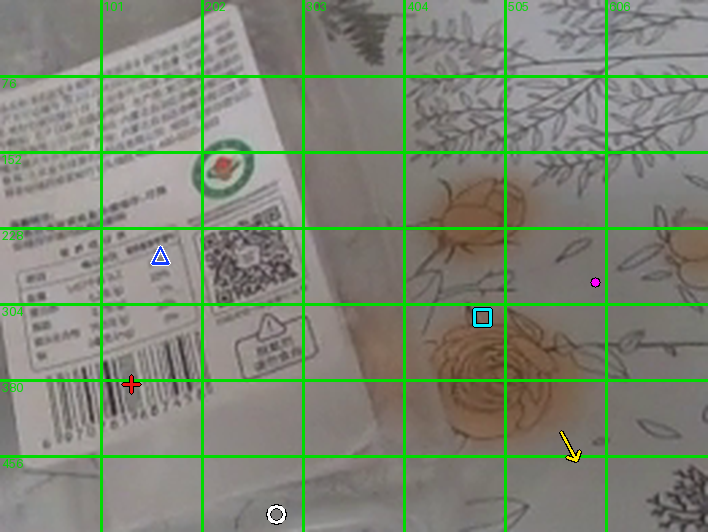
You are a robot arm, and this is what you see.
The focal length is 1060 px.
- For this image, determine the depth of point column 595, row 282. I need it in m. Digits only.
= 0.235
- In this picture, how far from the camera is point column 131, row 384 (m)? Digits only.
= 0.181
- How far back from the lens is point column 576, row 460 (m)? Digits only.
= 0.217
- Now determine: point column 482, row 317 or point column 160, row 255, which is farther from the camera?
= point column 482, row 317
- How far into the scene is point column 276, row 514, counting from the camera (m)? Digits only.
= 0.178
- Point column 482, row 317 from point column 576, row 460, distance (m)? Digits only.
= 0.037
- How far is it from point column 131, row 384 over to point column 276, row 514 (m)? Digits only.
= 0.034
